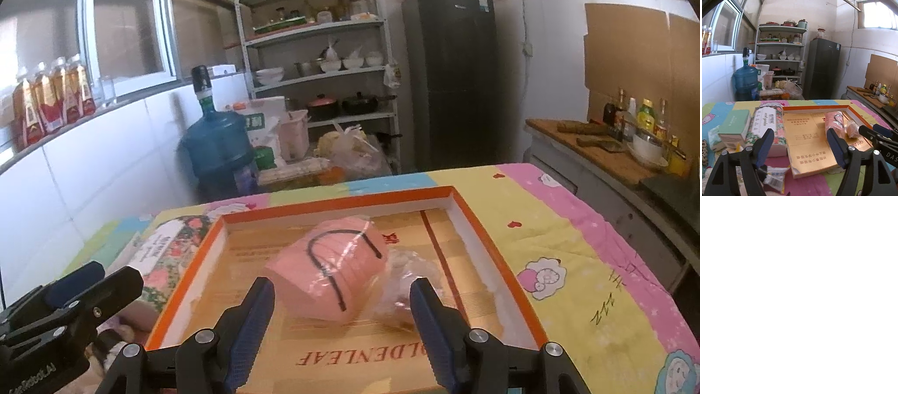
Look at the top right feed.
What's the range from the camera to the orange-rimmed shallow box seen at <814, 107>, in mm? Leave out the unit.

341

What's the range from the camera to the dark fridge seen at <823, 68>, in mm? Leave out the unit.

1784

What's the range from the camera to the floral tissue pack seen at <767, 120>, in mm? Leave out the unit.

198

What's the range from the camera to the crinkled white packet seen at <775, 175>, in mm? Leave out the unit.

110

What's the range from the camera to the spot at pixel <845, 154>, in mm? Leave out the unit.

62

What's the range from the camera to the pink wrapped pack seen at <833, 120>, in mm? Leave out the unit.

234

